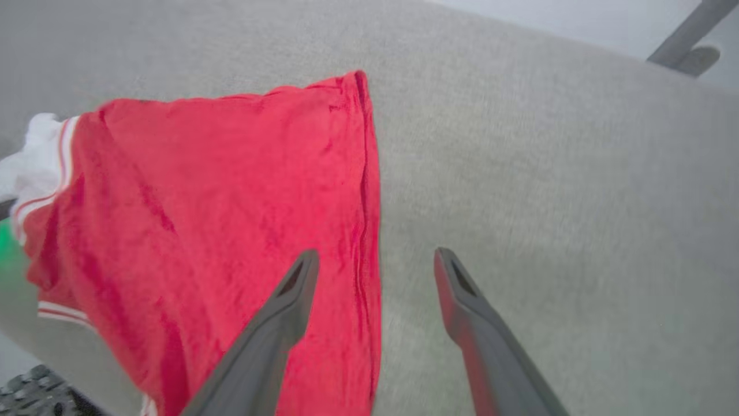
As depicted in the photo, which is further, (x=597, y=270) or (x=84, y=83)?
(x=84, y=83)

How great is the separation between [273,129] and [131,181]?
5.58 inches

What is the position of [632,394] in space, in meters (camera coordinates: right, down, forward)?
(0.200, 0.142, 0.201)

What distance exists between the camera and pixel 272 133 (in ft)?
0.868

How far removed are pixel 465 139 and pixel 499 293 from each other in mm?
134

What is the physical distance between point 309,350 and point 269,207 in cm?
11.6

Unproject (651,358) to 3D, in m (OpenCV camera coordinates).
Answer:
(0.219, 0.117, 0.206)

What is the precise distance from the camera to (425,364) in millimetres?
218

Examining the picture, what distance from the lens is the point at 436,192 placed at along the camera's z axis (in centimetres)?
24.6

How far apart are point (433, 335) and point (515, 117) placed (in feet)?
0.677

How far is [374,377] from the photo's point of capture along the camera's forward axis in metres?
0.208

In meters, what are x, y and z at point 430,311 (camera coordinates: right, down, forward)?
(0.050, 0.084, 0.225)

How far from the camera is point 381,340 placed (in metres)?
0.225

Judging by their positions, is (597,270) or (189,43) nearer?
(597,270)

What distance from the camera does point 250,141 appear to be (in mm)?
260

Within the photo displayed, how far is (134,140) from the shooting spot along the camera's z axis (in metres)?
0.273

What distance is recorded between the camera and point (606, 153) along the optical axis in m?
0.244

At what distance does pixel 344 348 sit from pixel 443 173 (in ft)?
0.535

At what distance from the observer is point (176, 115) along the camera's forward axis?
11.07 inches

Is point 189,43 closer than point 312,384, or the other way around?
point 312,384

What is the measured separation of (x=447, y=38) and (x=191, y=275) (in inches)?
13.03
